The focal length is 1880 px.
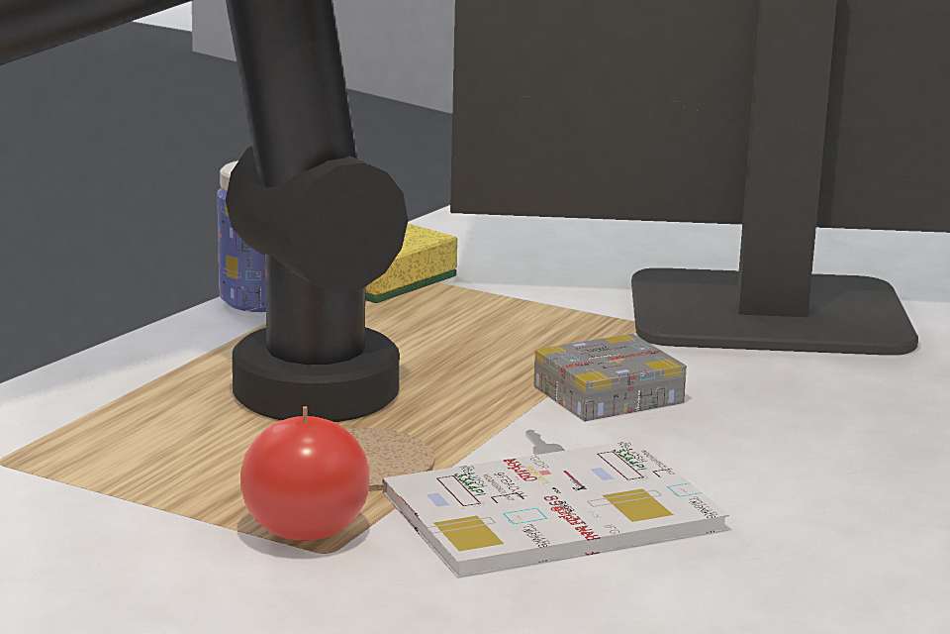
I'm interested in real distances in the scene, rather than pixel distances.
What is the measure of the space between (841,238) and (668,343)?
355 millimetres

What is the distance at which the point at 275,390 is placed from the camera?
50.68 inches

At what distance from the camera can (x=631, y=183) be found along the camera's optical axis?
1497mm

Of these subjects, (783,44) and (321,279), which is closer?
(321,279)

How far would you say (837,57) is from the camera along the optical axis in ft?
4.776

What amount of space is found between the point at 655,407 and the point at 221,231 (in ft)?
1.278

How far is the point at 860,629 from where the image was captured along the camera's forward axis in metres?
1.041

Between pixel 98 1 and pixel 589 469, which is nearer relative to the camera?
pixel 98 1

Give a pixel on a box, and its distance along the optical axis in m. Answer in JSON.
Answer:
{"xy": [610, 376], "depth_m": 1.310}

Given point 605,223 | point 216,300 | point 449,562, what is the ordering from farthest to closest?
point 605,223 → point 216,300 → point 449,562

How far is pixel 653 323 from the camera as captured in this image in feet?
4.843

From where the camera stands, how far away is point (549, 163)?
1.495 metres

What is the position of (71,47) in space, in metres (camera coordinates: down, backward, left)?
(-1.011, -7.049, 1.511)

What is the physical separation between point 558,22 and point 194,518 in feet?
1.716

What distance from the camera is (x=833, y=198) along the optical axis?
1493mm

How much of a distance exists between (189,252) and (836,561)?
12.282ft

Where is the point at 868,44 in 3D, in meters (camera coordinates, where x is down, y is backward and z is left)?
(-0.210, -1.451, -0.303)

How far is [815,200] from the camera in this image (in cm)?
146.7
